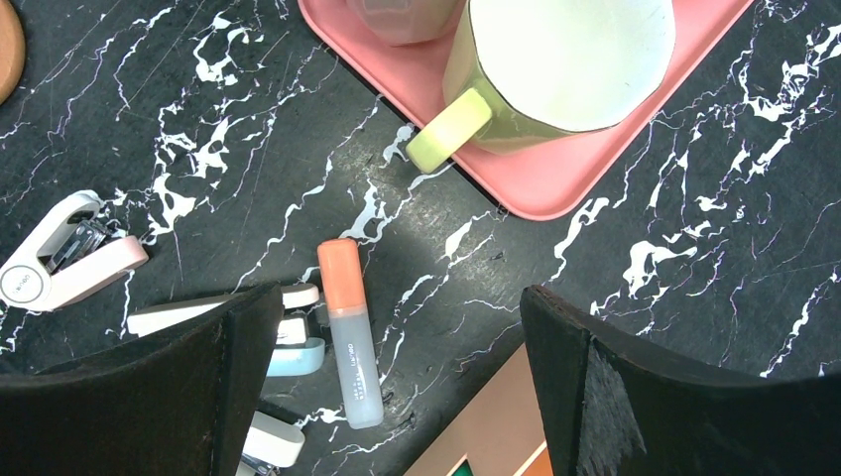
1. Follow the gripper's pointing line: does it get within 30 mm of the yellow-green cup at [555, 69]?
No.
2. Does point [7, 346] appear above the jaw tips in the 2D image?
No.
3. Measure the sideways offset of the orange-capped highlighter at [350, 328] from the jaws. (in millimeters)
Left: 34 mm.
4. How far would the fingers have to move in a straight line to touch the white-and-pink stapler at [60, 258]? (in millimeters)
209 mm.
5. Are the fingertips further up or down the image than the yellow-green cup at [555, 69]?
Down.
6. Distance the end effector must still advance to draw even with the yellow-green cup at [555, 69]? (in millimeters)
75 mm.
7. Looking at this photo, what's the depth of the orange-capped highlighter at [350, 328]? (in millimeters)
257 mm.
